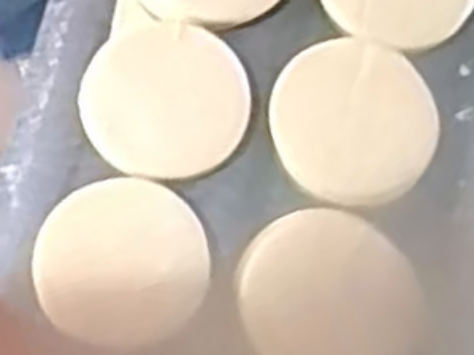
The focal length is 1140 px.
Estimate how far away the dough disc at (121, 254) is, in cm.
57.2
